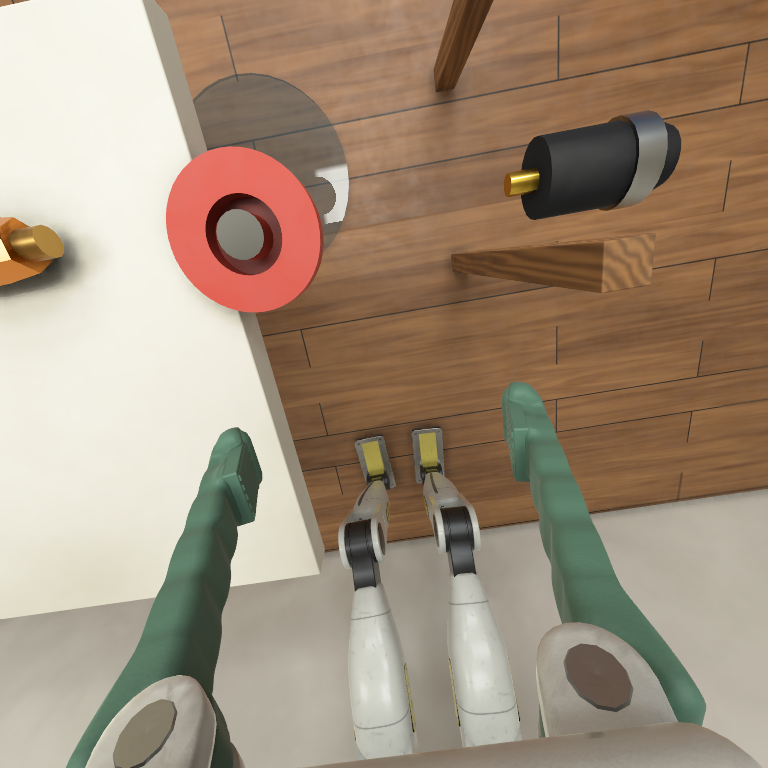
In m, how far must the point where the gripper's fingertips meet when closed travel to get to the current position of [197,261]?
0.217

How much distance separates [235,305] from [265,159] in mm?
113

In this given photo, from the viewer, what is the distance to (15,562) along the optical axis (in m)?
0.402

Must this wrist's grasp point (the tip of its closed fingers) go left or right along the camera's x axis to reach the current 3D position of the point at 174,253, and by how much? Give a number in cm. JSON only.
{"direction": "left", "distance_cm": 16.5}

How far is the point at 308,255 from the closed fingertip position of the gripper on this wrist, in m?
0.173

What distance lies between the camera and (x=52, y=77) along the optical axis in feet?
0.814

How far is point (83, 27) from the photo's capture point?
0.784 ft

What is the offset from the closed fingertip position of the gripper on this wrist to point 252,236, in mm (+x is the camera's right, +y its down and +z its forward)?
(-98, -139, 87)

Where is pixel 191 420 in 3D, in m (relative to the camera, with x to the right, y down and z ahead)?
(-0.194, 0.037, 0.343)

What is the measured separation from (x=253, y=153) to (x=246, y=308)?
0.114m

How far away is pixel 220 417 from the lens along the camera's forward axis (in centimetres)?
34.2

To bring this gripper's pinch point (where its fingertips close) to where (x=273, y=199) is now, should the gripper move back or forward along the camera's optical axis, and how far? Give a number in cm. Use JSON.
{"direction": "forward", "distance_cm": 8.6}

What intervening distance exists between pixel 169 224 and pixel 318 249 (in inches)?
4.58

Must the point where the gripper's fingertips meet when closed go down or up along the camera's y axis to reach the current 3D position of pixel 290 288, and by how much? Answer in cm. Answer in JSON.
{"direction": "up", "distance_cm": 10.4}

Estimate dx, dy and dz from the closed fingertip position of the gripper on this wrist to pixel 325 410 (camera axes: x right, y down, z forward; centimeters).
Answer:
(-20.2, 6.8, 101.8)

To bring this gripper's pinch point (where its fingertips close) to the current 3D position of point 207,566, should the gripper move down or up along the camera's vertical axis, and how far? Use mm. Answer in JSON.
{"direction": "down", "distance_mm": 28}

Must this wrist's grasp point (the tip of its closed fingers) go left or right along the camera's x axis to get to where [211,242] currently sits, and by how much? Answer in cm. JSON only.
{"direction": "left", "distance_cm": 13.7}

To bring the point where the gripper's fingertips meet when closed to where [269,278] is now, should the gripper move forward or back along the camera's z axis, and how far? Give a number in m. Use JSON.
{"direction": "forward", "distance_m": 0.106}

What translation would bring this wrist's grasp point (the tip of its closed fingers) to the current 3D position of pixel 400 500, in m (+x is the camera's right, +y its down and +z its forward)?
(0.067, 0.429, 1.154)

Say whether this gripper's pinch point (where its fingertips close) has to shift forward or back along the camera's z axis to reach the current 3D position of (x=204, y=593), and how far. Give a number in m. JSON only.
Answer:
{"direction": "back", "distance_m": 0.083}
